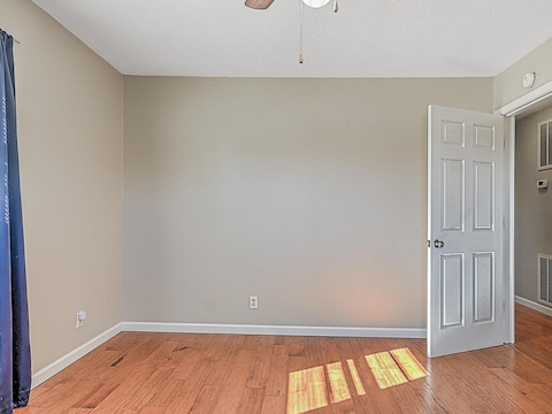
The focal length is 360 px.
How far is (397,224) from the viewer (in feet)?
10.8

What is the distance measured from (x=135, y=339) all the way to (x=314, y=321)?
5.41 ft

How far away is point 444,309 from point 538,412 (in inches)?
37.7

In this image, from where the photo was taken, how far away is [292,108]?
3.42 metres

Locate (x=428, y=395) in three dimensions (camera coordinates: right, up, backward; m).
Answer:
(0.97, -1.20, -2.16)

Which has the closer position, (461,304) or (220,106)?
(461,304)

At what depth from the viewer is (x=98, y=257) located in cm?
316

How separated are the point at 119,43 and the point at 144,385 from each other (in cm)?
254

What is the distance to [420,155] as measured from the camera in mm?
3276

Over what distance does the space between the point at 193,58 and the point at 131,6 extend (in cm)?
74

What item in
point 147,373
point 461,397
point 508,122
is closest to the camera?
point 461,397

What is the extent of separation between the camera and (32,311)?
241 cm

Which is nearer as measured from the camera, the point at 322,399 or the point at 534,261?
the point at 322,399

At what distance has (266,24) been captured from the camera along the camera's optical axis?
2.51 m

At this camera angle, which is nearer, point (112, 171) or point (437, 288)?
point (437, 288)

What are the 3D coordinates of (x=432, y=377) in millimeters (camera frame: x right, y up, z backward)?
(1110, -1207, -2400)

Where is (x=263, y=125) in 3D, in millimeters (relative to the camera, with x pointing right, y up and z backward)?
(-107, 770, -3439)

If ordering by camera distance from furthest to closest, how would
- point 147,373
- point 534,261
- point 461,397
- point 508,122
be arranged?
point 534,261 > point 508,122 > point 147,373 > point 461,397

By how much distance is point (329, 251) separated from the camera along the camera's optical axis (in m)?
3.35

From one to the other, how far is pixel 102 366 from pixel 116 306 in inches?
31.1

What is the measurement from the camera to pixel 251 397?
219 cm

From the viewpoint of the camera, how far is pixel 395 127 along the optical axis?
131 inches

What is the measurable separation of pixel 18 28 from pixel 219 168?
1.69m
